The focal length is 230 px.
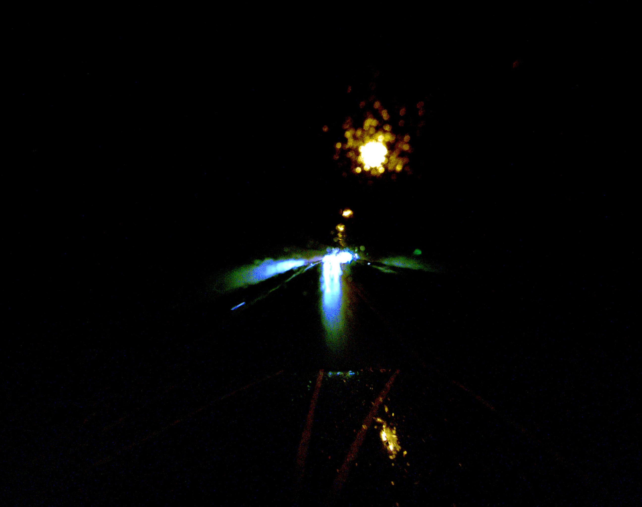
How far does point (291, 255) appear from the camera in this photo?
2355cm

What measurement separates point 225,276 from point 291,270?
41.7 ft

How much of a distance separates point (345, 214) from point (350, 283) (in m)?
8.71

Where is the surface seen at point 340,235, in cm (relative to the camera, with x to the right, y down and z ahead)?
(342, -394, 4229)

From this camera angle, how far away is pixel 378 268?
2249 cm

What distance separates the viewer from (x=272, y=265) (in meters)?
15.4

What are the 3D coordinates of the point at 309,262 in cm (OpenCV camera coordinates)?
(-213, 110, 3657)

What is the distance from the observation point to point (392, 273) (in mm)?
17310

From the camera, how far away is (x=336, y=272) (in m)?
19.0

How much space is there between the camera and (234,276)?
29.7 feet

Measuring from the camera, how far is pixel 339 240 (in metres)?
59.3

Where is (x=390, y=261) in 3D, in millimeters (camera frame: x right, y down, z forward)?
(7225, 554, 23773)

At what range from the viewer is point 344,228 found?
30652mm

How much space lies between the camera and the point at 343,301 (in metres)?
7.97
